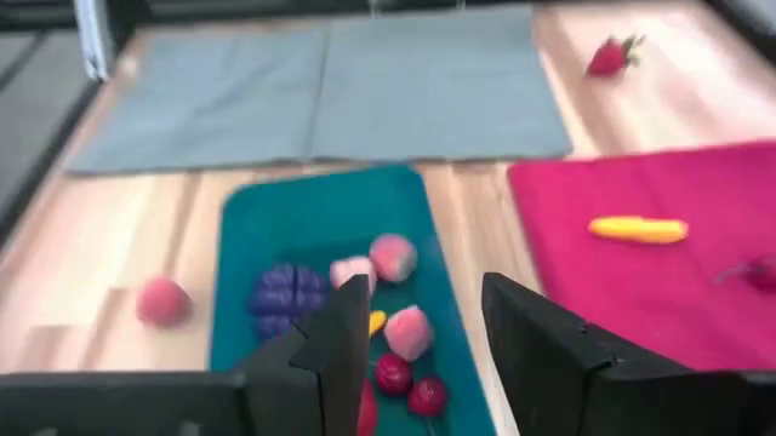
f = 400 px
what's the side-to-side gap from the fingers to the strawberry at <612, 58>
Give it in mm.
Answer:
217 mm right.
Please estimate how far the strawberry at <612, 58> lies ahead of the gripper tips along its pointing axis. Give it in mm.
Answer:
338 mm.
How far do you have to raise or lower the gripper, in its own frame, to point straight at the strawberry at <612, 58> (mm)?
Answer:
70 mm up.
